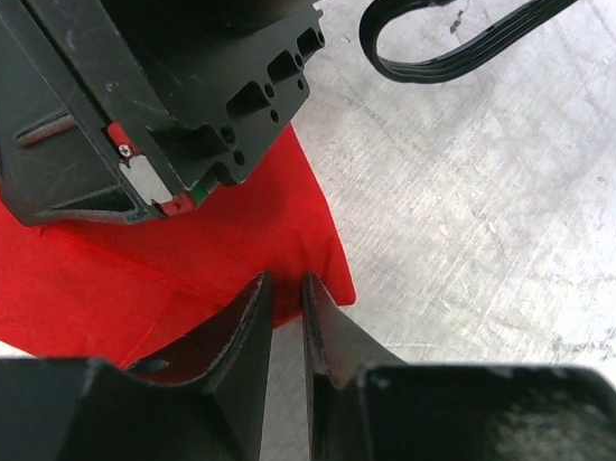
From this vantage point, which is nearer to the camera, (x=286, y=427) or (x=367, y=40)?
(x=367, y=40)

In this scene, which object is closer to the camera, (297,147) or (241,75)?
(241,75)

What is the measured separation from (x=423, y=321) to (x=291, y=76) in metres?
0.105

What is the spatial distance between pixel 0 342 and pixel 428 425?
0.503 ft

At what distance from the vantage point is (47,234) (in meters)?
0.145

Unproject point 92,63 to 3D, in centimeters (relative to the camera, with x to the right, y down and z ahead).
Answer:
(-3.1, -2.4, 6.2)

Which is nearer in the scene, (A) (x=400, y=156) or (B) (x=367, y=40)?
(B) (x=367, y=40)

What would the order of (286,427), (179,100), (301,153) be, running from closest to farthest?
1. (179,100)
2. (286,427)
3. (301,153)

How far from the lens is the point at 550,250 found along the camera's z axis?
0.611ft

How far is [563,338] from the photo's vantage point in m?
0.178

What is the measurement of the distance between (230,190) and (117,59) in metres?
0.098

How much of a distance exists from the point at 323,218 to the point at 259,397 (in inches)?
2.91

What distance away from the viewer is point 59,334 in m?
0.140

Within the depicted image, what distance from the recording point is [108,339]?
0.142 metres

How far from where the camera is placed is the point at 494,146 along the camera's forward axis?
19.2cm

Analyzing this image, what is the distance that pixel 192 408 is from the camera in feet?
0.156

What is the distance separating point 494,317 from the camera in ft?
0.571

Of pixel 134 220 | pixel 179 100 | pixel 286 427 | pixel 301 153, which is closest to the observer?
pixel 179 100

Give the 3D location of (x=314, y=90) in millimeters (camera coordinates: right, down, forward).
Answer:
(3, -58, 181)

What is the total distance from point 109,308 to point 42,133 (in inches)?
2.45

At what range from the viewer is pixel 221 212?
0.513 feet

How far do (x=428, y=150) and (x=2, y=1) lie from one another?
154mm

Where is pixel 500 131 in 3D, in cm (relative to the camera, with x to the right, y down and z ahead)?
(8.5, -4.4, 19.4)
